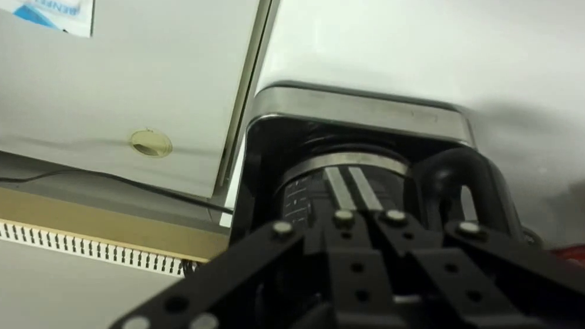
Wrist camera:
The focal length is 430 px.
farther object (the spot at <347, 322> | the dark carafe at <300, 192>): The dark carafe at <300, 192>.
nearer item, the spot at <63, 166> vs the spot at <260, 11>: The spot at <260, 11>.
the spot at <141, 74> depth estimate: 59.0 cm.
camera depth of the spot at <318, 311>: 9.6 cm.
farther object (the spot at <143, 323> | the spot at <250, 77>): The spot at <250, 77>.
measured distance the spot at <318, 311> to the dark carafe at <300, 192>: 24.9 cm.
